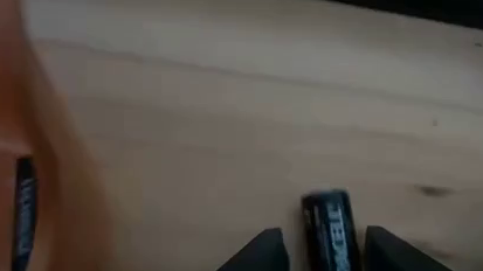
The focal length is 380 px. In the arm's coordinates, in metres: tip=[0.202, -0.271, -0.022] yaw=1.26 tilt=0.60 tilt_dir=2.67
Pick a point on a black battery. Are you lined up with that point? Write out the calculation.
Black battery: at (332, 254)
Going straight down, the gripper lands at: (312, 238)
Gap right in the image: about 0.002 m
Gap up in the image: about -0.004 m
Image right, in the arm's axes = (cos(yaw), sin(yaw)) = (cos(1.26), sin(1.26)) = (0.306, 0.952)
Image up, in the arm's axes = (-sin(yaw), cos(yaw)) = (-0.952, 0.306)
Move = gap right * image right + gap up * image up = 0.002 * (0.306, 0.952) + (-0.004) * (-0.952, 0.306) = (0.004, 0.001) m
Target = tip + move = (0.202, -0.271) + (0.004, 0.001) = (0.206, -0.270) m
Distance to move = sqrt(0.004^2 + 0.001^2) = 0.004 m
Lined up (within 0.02 m)? 0.004 < 0.02, so yes
